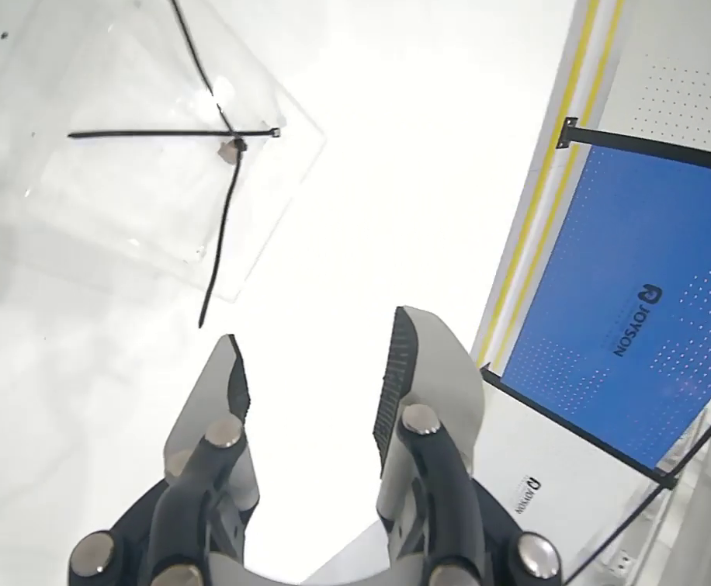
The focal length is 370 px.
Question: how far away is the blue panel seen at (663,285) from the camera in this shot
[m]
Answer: ~1.734 meters

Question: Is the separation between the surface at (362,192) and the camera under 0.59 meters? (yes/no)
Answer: Yes

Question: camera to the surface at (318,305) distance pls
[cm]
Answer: ~28.9 centimeters

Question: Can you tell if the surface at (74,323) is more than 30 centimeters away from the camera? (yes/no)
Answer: No

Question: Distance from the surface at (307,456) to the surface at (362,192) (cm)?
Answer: ~26.3 centimeters

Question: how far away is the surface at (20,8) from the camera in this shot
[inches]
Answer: ~4.8 inches

